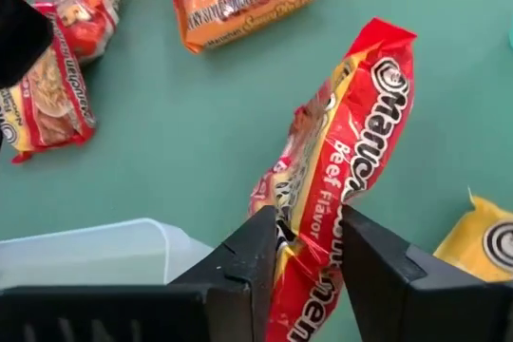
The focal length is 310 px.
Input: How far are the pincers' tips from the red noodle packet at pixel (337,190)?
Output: About 18 mm
